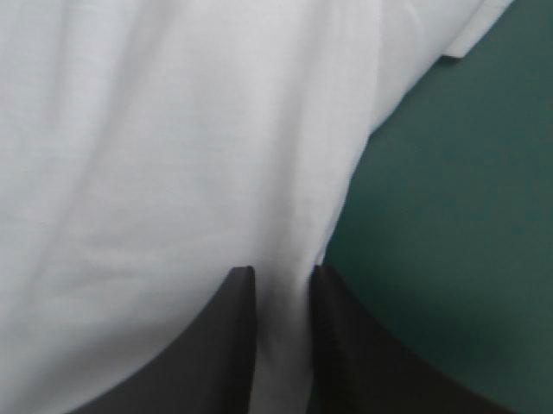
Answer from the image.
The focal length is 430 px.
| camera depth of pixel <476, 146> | 4.7 inches |
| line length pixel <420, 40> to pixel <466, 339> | 3.3 inches |
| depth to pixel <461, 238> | 4.7 inches |
